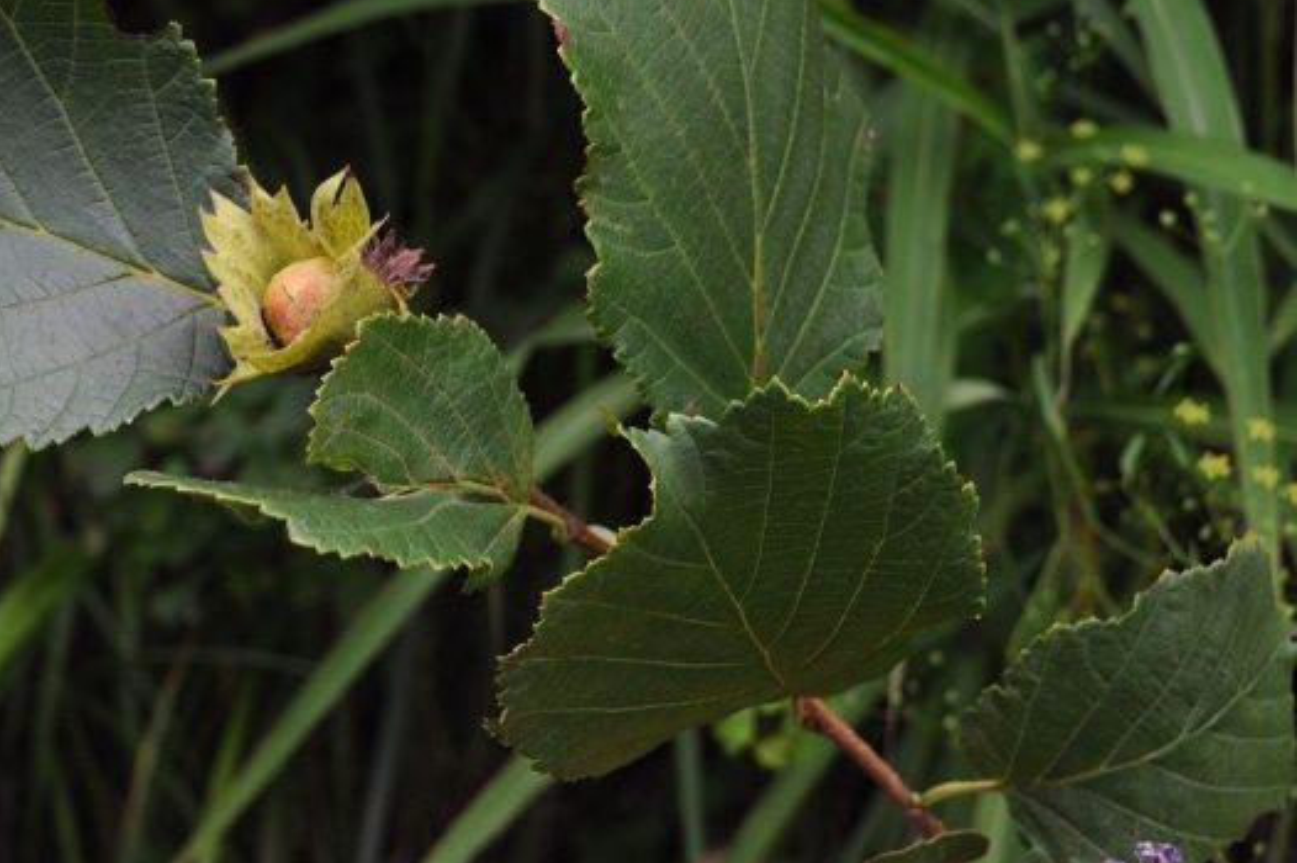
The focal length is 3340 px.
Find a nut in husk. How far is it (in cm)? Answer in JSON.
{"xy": [302, 274], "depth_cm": 49.2}
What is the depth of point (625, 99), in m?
0.496
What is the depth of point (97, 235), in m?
0.512
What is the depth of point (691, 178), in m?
0.504
